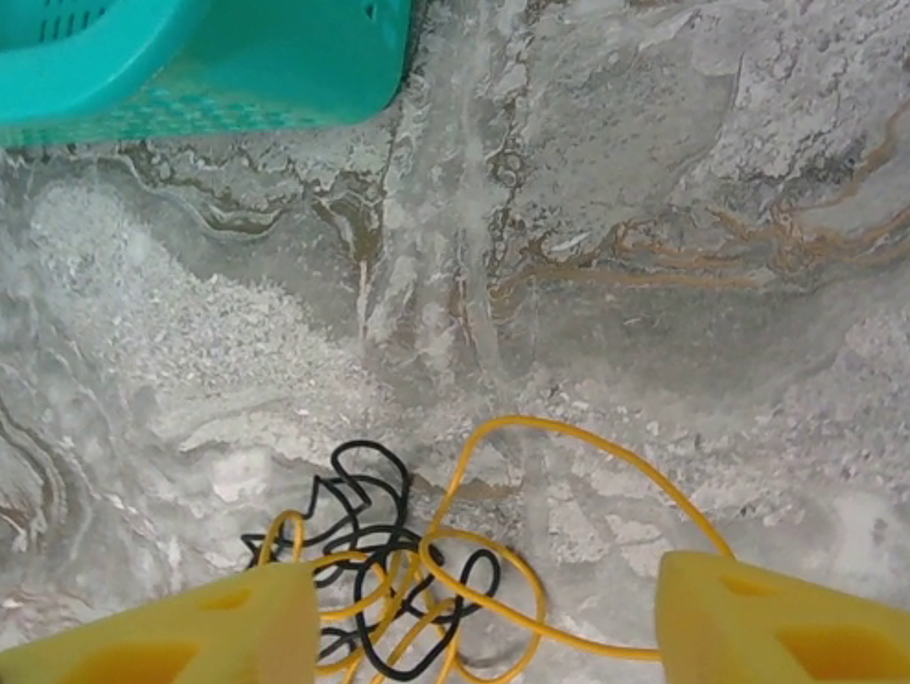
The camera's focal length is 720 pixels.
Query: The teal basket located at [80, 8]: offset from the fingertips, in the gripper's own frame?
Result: 156 millimetres left, then 63 millimetres up, then 235 millimetres forward.
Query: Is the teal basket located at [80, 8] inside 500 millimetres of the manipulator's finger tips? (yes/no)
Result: Yes.
